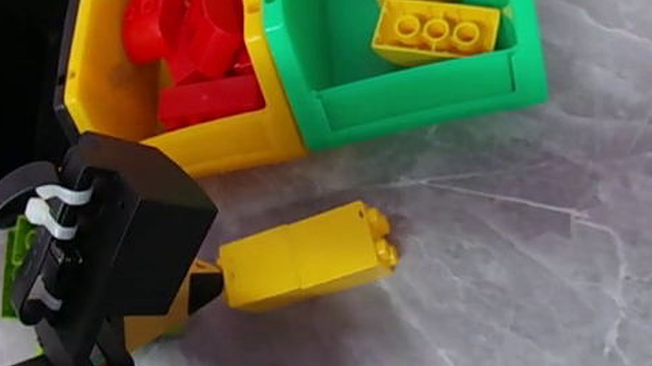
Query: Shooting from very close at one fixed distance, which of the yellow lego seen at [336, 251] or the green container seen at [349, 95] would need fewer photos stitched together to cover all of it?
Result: the yellow lego
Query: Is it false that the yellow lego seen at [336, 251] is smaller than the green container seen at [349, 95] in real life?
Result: no
